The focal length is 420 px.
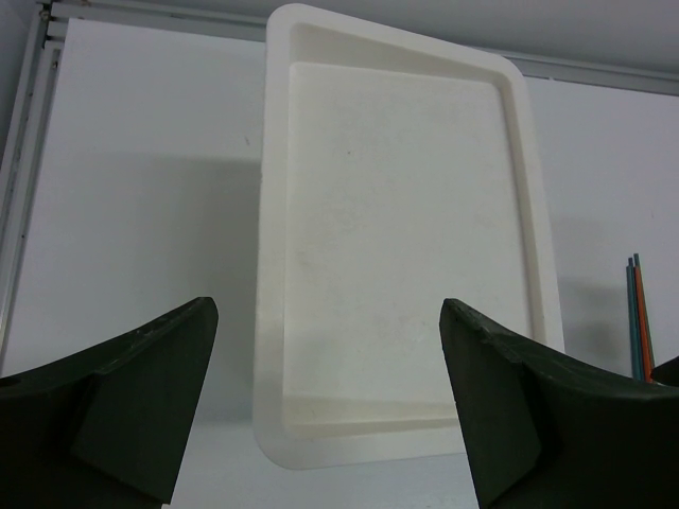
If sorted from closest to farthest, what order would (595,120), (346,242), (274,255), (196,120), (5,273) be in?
(274,255) < (346,242) < (5,273) < (196,120) < (595,120)

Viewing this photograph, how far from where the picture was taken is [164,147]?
51.0cm

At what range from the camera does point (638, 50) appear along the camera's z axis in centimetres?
66.7

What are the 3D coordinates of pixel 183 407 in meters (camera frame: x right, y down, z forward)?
(-0.046, 0.043, 0.120)

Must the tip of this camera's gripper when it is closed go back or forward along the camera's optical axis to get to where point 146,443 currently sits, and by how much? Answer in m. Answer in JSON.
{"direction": "back", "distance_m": 0.051}

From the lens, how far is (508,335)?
10.4 cm

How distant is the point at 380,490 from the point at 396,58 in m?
0.429

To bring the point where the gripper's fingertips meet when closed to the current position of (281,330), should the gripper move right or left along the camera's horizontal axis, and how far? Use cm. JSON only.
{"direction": "left", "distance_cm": 2.5}

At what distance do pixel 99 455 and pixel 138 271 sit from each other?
0.430 m

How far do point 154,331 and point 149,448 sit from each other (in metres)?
0.028

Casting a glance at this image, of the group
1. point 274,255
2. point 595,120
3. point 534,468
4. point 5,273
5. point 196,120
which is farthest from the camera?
point 595,120

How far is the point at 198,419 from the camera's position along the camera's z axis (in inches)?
17.35

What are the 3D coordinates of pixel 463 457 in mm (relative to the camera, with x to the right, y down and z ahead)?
(140, 230, 479)

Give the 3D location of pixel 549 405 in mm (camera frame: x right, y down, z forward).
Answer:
(36, 25, 71)

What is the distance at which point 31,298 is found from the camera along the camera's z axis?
44.2 centimetres

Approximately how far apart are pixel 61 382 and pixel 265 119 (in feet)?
0.614

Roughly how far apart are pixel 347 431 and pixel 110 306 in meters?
0.355

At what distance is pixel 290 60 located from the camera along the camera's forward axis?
10.50 inches

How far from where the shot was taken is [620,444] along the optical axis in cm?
5.4

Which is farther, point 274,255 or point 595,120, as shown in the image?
point 595,120

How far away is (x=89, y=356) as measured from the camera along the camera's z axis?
9.1 centimetres

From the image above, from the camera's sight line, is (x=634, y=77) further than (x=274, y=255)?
Yes

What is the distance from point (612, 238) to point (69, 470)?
2.235 ft

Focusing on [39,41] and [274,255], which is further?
[39,41]

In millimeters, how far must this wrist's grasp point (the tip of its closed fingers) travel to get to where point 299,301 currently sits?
93

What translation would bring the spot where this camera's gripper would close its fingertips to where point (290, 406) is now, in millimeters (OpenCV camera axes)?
(-22, 63, 75)

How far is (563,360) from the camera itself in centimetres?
8.8
